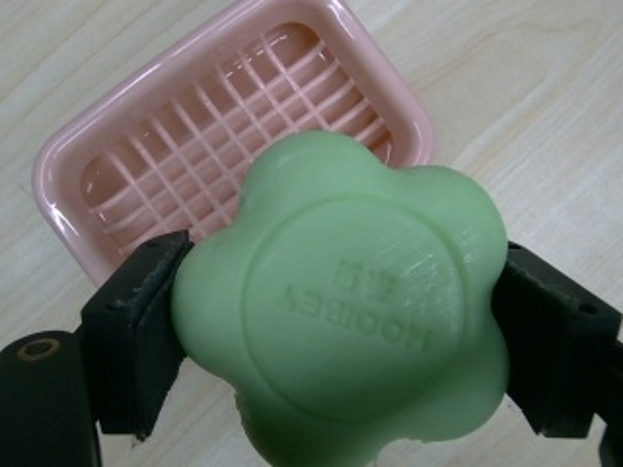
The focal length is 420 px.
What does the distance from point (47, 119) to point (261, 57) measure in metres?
0.090

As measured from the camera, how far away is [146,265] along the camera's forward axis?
7.8 centimetres

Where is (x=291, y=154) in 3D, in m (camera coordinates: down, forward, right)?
(-0.014, 0.074, -0.004)

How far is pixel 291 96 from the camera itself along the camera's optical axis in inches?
6.35

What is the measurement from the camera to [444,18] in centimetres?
17.9

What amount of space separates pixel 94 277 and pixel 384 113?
113 mm

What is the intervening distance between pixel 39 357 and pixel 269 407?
38 millimetres

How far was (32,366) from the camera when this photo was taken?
5.9 cm

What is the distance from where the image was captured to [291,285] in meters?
0.071

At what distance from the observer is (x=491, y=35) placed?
180 mm

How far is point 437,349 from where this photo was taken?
0.241 ft

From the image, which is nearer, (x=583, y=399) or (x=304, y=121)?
(x=583, y=399)

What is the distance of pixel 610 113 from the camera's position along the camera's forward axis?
0.183 metres

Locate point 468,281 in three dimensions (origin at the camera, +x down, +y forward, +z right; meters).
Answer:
(0.008, 0.074, 0.027)

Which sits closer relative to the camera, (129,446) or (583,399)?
(583,399)

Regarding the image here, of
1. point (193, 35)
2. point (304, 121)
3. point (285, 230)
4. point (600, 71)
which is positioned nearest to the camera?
point (285, 230)

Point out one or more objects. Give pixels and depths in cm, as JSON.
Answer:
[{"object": "green flower-shaped soap bar", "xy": [345, 302], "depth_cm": 7.2}, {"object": "pink ridged plastic soap dish", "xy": [121, 146], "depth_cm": 14.9}]

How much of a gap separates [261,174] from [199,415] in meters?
0.128
